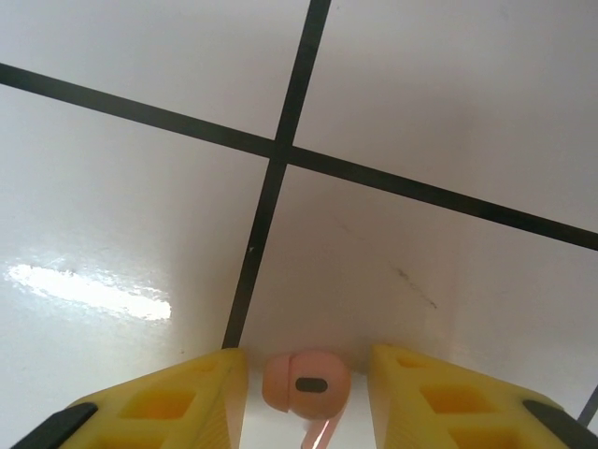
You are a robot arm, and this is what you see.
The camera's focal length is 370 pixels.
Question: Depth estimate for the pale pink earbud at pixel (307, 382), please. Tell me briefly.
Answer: Close to 84mm.

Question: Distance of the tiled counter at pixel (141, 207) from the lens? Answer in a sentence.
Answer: I'd say 82mm.

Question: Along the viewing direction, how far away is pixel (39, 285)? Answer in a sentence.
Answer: It's roughly 86mm from the lens.

